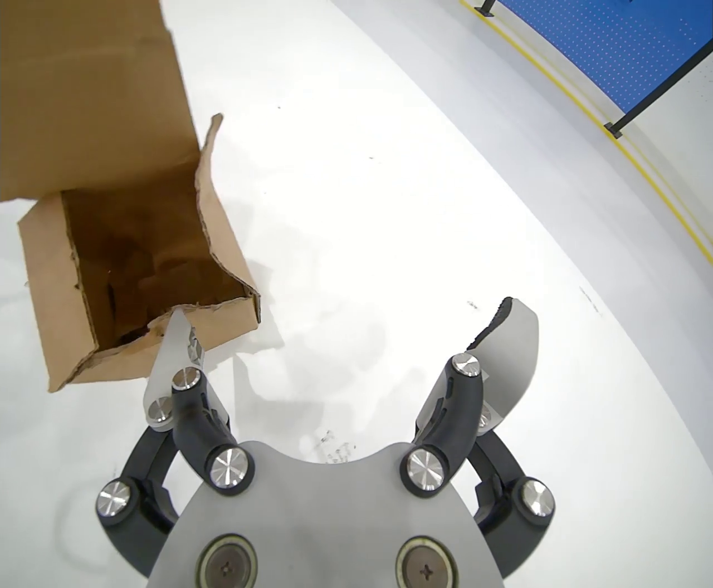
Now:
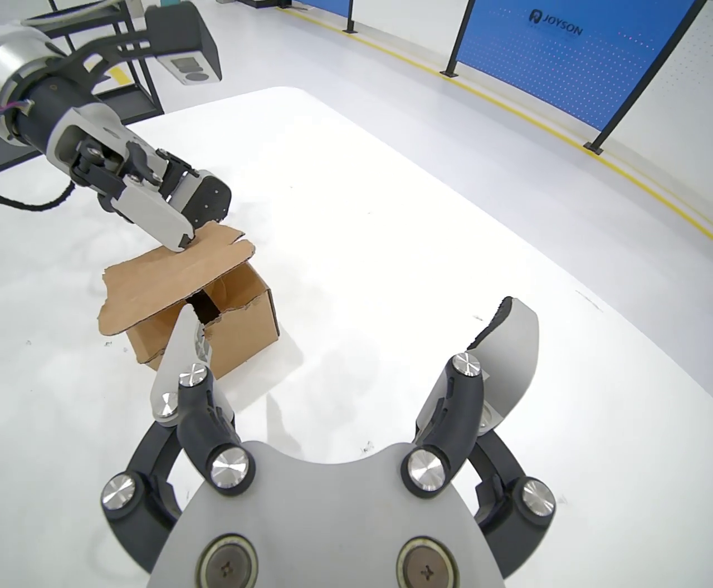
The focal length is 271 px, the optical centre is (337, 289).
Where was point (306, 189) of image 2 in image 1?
[295, 113]
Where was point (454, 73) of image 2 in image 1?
[490, 13]
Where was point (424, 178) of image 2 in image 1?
[440, 125]
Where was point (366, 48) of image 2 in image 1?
out of view
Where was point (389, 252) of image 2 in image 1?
[385, 210]
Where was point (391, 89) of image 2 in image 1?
[415, 15]
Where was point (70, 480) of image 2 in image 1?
out of view
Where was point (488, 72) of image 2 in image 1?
[525, 19]
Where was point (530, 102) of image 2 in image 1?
[562, 64]
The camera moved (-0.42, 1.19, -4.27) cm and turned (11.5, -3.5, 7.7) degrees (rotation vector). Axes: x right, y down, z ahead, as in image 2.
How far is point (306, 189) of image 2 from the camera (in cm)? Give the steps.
In image 1: (295, 113)
Lens distortion: small
Without the rotation = (295, 113) rotated by (-11.5, 3.5, -7.7) degrees = (298, 188)
Parallax in x = 298 - 306 = -8 px, too small to triangulate
Depth by eye: about 35.7 cm
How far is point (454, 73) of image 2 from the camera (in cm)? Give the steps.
In image 1: (490, 13)
Lens distortion: too large to triangulate
Depth by eye: about 230.1 cm
